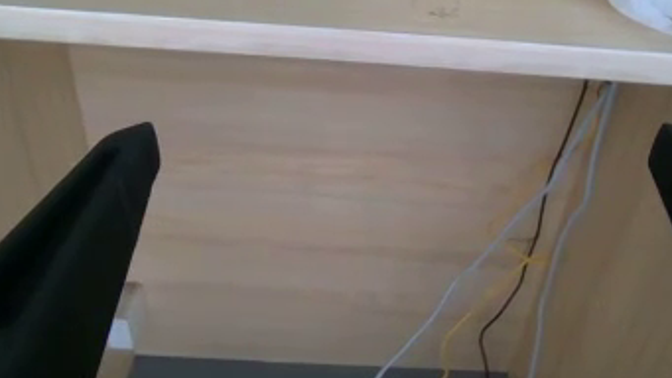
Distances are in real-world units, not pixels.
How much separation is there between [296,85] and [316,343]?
0.55 meters

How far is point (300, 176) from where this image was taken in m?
0.96

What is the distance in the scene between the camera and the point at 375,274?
1086mm

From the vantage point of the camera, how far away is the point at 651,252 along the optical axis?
2.382ft

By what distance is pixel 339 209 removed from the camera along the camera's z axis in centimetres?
100.1

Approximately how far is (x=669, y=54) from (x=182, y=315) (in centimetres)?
102.4

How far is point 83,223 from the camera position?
0.10 m

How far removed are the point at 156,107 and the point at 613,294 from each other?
0.65 metres

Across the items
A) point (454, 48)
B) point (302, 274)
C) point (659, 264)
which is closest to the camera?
point (454, 48)

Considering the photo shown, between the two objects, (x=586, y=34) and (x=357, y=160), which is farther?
(x=357, y=160)

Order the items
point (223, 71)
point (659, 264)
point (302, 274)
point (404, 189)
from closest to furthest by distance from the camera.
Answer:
point (659, 264) → point (223, 71) → point (404, 189) → point (302, 274)

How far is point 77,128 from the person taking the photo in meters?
0.90

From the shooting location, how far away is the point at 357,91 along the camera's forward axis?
866 mm

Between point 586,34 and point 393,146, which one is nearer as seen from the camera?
point 586,34

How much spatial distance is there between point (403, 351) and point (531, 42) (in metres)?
0.94

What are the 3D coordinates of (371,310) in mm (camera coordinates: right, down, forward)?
(60, 215, 1143)

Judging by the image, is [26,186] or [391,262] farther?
[391,262]

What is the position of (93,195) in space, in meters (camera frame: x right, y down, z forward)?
(-0.040, 0.001, 0.107)

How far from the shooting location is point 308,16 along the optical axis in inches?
13.24

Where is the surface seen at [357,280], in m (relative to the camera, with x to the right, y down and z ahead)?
(0.034, 0.157, 1.100)

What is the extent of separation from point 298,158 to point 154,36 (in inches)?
24.20

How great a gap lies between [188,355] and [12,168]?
619 mm

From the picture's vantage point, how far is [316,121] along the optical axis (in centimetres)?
89.9
